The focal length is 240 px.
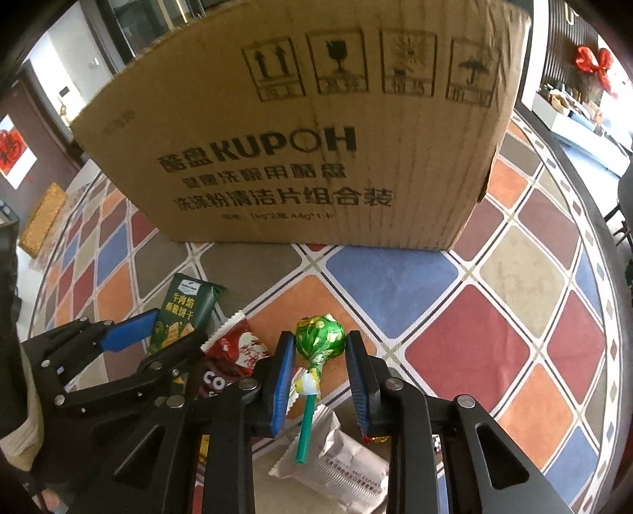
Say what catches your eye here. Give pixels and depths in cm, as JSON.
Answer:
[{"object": "green-wrapped lollipop", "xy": [319, 334], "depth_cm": 11.0}, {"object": "red snack packet", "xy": [237, 348], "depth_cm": 12.3}, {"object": "silver packet", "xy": [340, 463], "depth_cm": 8.6}, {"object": "large cardboard box", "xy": [317, 138], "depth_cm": 8.5}, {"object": "brown packet", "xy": [214, 382], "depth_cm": 12.8}, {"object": "checked tablecloth", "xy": [475, 336], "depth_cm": 12.1}]

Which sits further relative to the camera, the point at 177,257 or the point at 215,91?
the point at 177,257

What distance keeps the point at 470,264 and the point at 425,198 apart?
0.071 metres

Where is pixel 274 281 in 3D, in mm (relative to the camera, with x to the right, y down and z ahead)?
(-30, 6, 162)

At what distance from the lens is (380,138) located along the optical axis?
0.260 feet

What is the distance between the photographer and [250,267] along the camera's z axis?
0.171 m

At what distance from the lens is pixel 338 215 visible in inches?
5.14

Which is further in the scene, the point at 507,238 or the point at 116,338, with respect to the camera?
the point at 507,238

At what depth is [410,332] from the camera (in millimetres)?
131

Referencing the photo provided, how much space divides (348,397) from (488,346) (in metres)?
0.090

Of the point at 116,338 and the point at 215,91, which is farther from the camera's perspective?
the point at 116,338

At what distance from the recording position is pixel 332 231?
0.147 metres

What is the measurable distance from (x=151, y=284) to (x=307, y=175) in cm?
17.6

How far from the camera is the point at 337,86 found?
0.204 feet

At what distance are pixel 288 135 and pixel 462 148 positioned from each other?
2.69 inches

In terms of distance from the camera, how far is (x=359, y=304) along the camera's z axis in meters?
0.145

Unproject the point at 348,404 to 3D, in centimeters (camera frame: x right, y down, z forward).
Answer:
(1.6, 7.2, 11.9)

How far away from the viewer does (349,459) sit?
0.086m
